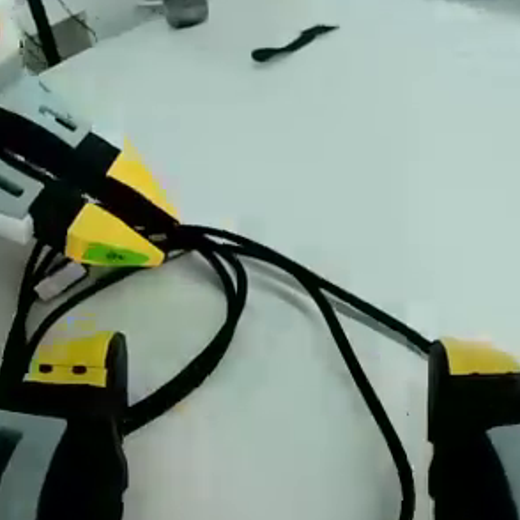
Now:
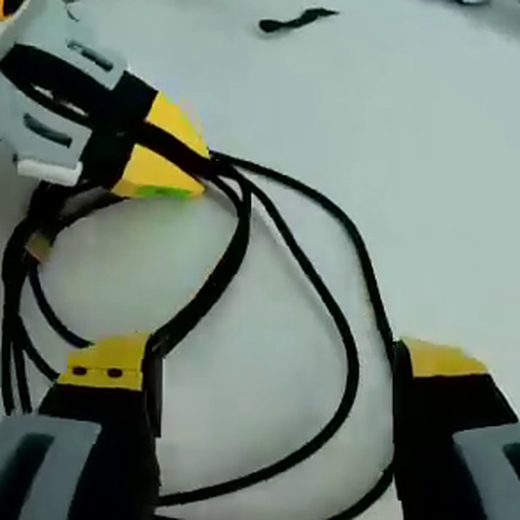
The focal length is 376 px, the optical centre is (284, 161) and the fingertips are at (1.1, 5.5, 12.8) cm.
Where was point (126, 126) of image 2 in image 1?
[89, 186]
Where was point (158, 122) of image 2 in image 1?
[121, 178]
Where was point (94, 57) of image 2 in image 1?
[61, 120]
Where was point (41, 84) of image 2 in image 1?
[13, 148]
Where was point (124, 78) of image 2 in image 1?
[88, 138]
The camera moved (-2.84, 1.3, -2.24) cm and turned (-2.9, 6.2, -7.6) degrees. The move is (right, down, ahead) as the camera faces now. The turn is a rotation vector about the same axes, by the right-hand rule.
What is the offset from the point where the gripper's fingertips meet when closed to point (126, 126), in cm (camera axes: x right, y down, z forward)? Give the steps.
Match in image 1: (89, 186)
Lens distortion: large, but it mostly cancels out here
With the camera's turn undone = (89, 186) rotated by (2.9, -6.2, 7.6) degrees = (34, 137)
Shift in x = 34 - 126 = -92 px
Pixels from centre = 34 - 284 = -250 px
Depth = (focal length × move right - pixels from centre × move ahead) / shift = (376 × (-2.84) - (-250) × (-2.24)) / (-92) = (-1067.84 - 560) / (-92) = -1627.84 / (-92) = 17.7 cm
Right of the camera ≈ -8.0 cm
Down from the camera ≈ -1.8 cm
Offset = (right, down, depth) - fingertips = (-8.0, -1.8, 17.7) - (1.1, 5.5, 12.8) = (-9.1, -7.3, 4.9) cm
Would the fingertips close on that exact spot? no
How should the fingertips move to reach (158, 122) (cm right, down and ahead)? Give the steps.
Match in image 1: (121, 178)
Lens distortion: large, but it mostly cancels out here
With the camera's turn undone = (121, 178) rotated by (2.9, -6.2, 7.6) degrees = (71, 134)
Shift in x = 71 - 158 = -87 px
Pixels from centre = 71 - 284 = -213 px
Depth = (focal length × move right - pixels from centre × move ahead) / shift = (376 × (-2.84) - (-213) × (-2.24)) / (-87) = (-1067.84 - 477.12) / (-87) = -1544.96 / (-87) = 17.8 cm
Right of the camera ≈ -6.3 cm
Down from the camera ≈ -1.9 cm
Offset = (right, down, depth) - fingertips = (-6.3, -1.9, 17.8) - (1.1, 5.5, 12.8) = (-7.4, -7.4, 5.0) cm
Would the fingertips close on that exact spot? no
